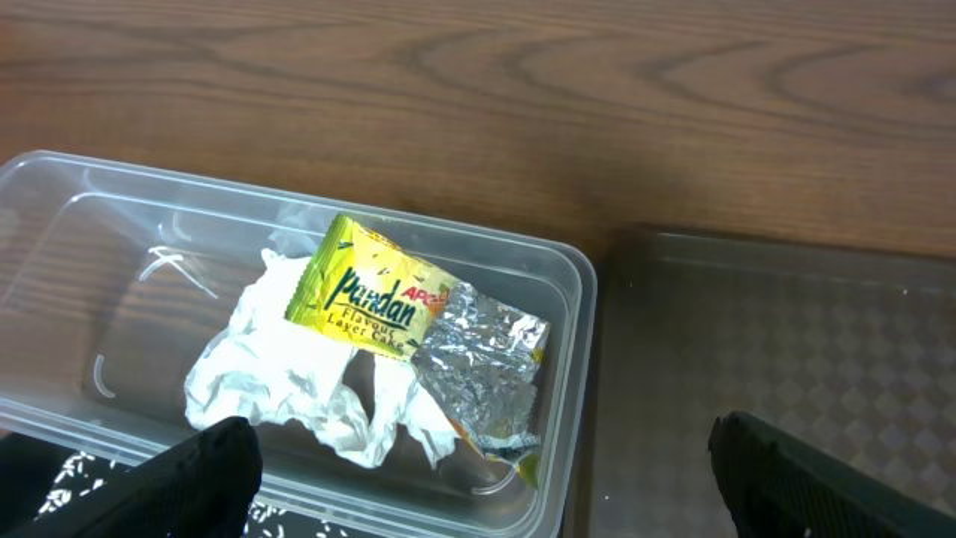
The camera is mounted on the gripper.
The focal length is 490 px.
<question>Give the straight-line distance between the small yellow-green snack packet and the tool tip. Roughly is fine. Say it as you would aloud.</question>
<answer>Sixteen centimetres</answer>
